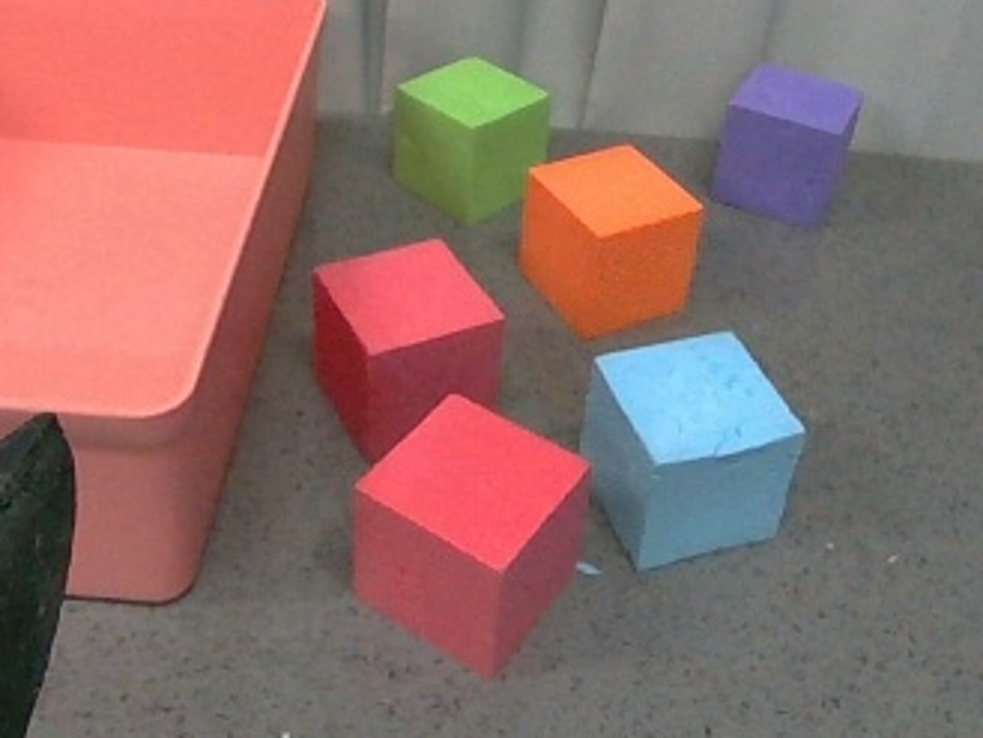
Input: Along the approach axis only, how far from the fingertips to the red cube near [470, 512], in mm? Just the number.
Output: 219
